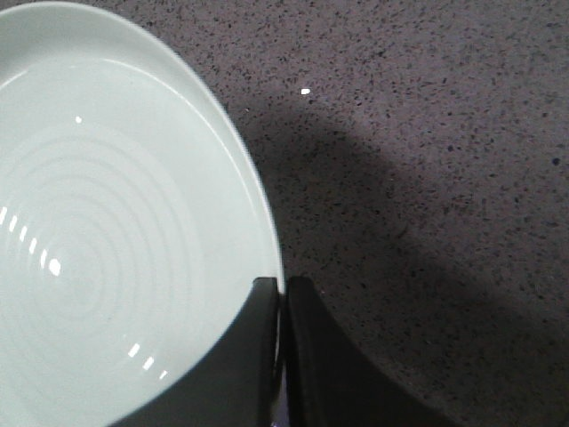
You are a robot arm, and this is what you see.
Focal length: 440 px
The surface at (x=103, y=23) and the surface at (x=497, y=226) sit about 19.1 centimeters from each other.
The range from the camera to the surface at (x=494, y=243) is 21.5 centimeters.
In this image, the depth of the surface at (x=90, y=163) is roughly 15.1 centimeters.
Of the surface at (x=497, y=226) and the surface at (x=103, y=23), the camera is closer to the surface at (x=103, y=23).
